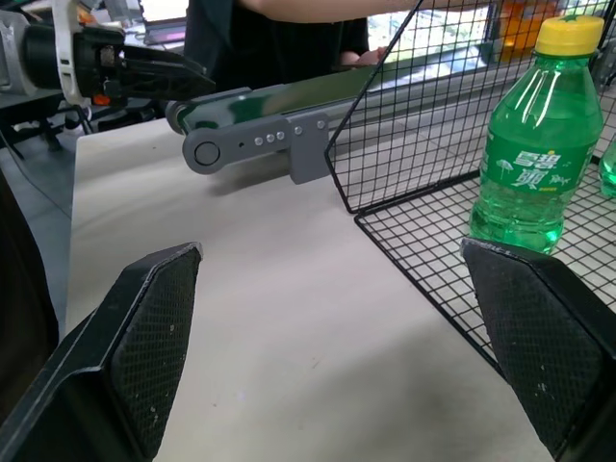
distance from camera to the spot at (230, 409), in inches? About 8.0 inches.
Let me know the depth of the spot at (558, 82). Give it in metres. 0.216 metres.
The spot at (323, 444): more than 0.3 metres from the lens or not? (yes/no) no
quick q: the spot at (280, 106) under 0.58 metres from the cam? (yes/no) yes
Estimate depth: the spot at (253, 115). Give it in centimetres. Approximately 37.4 centimetres.
